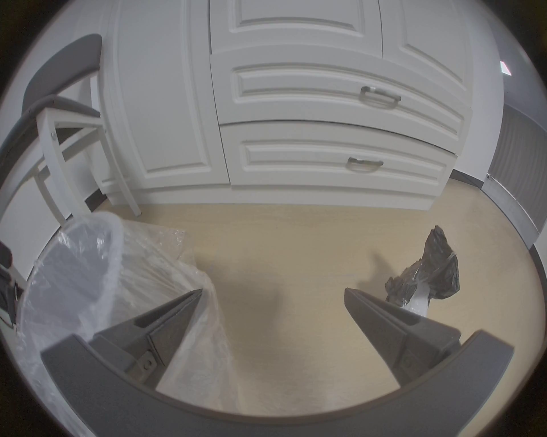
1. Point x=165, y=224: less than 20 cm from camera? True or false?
false
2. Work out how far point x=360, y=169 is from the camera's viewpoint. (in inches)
14.9 in
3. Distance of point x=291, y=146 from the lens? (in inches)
14.2 in
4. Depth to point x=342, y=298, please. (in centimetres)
25.6 cm
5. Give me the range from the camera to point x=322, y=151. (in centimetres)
36.1 cm
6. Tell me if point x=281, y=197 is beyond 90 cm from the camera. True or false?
false
